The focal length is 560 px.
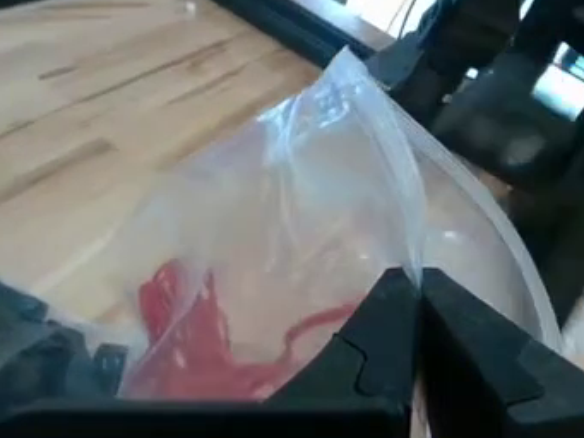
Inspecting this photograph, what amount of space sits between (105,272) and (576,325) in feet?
1.273

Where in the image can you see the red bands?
[187,315]

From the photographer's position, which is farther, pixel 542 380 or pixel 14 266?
pixel 14 266

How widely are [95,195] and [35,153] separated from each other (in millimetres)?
60

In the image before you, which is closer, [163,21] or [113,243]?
[113,243]

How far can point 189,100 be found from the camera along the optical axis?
0.533 meters

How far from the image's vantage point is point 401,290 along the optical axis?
0.304ft

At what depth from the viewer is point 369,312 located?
83 mm

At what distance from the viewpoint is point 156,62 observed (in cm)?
56.1

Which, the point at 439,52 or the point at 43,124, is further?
the point at 439,52

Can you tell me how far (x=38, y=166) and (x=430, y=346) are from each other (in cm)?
40.6

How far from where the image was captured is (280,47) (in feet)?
2.143

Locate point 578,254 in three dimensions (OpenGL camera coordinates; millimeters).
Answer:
(99, -12, -183)

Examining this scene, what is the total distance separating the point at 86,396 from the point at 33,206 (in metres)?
0.159

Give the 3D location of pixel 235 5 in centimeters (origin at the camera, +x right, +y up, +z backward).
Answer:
(-6.7, 25.9, -67.3)

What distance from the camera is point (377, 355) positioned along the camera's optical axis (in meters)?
0.069

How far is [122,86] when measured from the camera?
520 mm

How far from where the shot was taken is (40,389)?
0.943 ft
